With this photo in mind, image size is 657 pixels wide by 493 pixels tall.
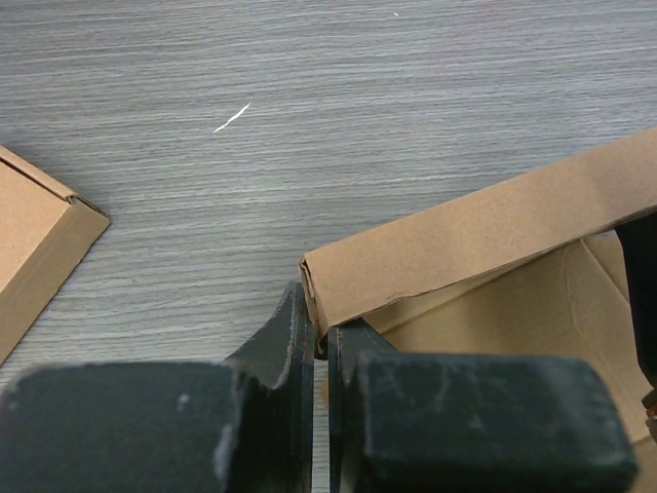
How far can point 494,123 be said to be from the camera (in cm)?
21.0

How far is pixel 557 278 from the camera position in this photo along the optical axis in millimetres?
180

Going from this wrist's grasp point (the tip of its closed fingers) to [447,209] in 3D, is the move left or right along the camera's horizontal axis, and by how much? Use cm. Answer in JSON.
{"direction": "right", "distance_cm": 3.5}

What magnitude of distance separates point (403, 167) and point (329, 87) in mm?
62

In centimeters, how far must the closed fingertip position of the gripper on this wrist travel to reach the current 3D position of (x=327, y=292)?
4.7

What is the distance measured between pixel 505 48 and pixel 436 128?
6.5 centimetres

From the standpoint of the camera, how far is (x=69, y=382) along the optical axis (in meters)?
0.033

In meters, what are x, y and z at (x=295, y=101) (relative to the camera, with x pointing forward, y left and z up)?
(0.218, 0.019, 0.080)

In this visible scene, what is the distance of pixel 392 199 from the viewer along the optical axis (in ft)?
0.659

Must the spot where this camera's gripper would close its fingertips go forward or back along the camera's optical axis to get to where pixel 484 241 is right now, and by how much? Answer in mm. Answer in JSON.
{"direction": "back", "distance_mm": 46}

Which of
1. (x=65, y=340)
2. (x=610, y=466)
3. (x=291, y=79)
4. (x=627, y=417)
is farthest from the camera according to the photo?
(x=291, y=79)

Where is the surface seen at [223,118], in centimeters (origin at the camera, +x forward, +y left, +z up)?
(21.7, 5.7, 7.0)

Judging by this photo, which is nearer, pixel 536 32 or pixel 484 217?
pixel 484 217

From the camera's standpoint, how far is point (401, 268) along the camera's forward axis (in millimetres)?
103

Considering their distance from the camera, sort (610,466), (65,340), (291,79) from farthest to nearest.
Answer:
1. (291,79)
2. (65,340)
3. (610,466)

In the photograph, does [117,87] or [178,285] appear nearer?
[178,285]

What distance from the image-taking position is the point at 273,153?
21.0 cm

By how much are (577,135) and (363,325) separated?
0.176 m

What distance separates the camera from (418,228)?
0.106 metres

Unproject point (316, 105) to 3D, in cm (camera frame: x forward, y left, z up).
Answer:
(21.7, 0.7, 7.7)

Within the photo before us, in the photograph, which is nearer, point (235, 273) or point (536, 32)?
point (235, 273)

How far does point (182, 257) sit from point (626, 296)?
206 millimetres

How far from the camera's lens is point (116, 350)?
18.6cm

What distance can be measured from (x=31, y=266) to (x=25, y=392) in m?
0.177

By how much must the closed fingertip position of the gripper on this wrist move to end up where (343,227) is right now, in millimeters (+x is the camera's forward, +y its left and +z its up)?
(48, -10, 29)

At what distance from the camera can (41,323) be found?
19.0cm

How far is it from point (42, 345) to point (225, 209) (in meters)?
0.106
